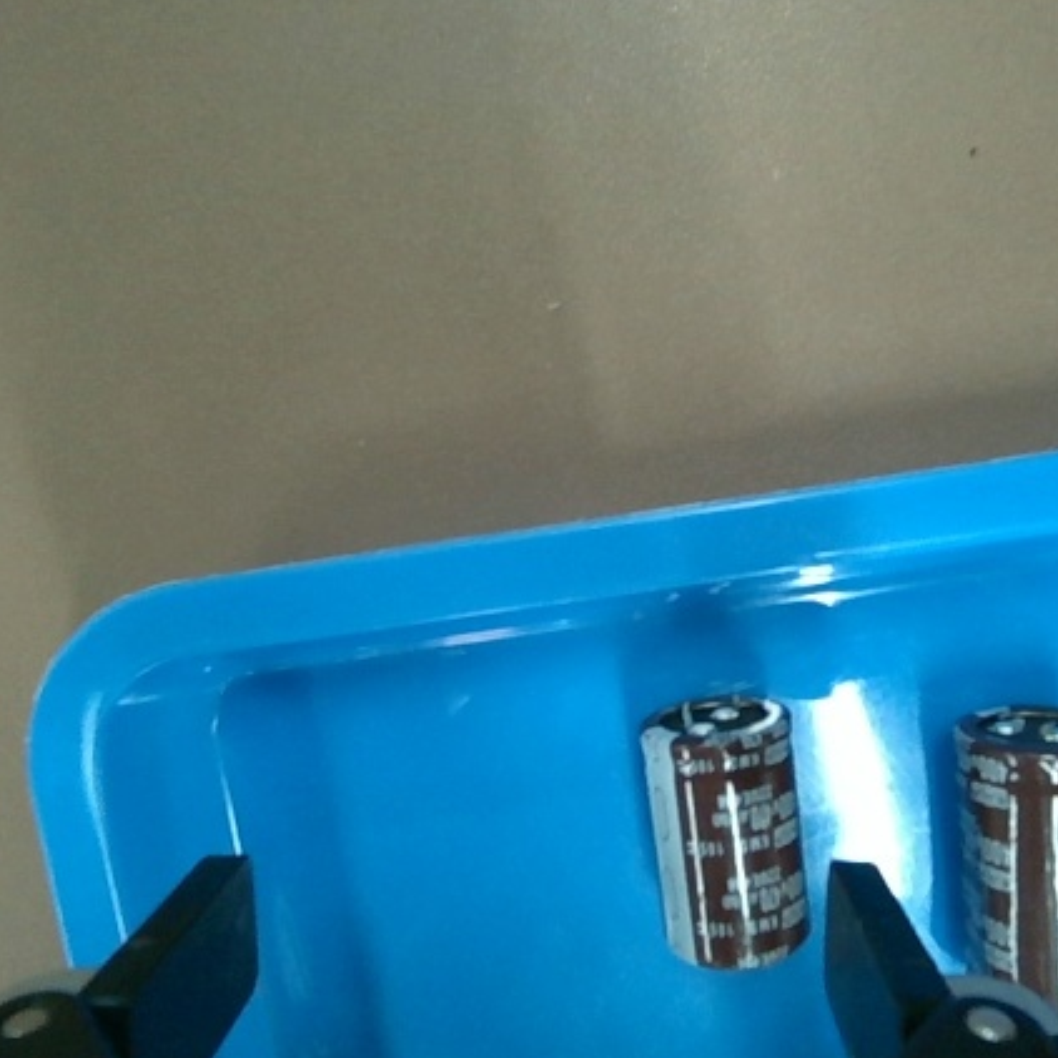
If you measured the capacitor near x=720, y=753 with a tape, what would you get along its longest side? Roughly 2 inches.
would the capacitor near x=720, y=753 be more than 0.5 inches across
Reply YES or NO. YES.
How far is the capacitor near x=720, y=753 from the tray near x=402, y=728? Roughly 3 inches.
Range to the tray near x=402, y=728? Roughly 8 inches.
